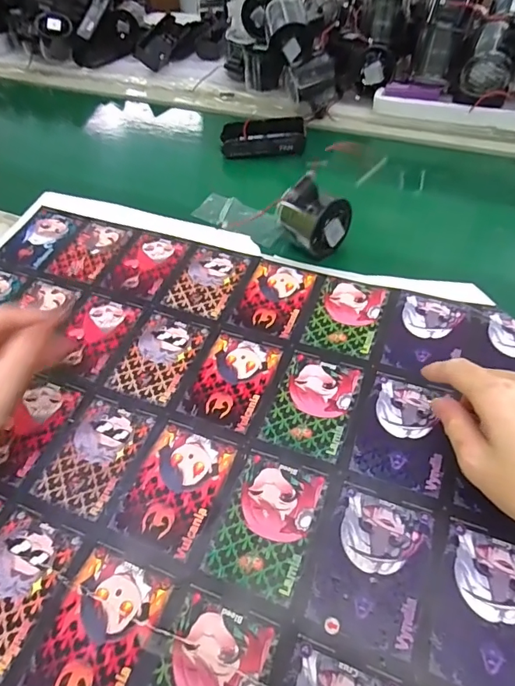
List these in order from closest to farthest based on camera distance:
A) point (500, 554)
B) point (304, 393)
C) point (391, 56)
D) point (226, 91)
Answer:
point (500, 554)
point (304, 393)
point (391, 56)
point (226, 91)

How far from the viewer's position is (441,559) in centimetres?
26.4

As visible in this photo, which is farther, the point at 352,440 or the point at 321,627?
the point at 352,440

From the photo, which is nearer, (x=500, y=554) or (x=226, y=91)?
(x=500, y=554)

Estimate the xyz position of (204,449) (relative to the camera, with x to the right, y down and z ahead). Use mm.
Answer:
(-38, 75, 322)

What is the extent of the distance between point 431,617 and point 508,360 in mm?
190

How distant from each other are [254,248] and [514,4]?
1.406 feet

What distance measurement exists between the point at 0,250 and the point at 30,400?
20.2 cm

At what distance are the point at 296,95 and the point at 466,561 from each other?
0.561 m

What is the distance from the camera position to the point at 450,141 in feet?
1.914

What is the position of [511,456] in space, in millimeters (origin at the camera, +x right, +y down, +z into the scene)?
(124, 56, 223)

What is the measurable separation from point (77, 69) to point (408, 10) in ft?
1.715

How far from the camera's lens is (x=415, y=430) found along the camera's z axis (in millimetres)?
316

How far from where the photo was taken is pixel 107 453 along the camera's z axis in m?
0.327

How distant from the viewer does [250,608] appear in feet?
0.841

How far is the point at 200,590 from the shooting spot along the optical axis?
26.5 centimetres

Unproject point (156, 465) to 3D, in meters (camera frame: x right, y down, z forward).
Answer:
(-0.070, 0.085, 0.316)

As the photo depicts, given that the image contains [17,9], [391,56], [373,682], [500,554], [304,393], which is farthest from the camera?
[17,9]

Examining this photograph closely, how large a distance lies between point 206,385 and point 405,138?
45.3 centimetres

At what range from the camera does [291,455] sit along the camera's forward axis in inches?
12.28

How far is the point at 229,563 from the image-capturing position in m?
0.273

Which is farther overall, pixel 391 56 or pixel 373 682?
pixel 391 56

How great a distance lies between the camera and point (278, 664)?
0.786ft
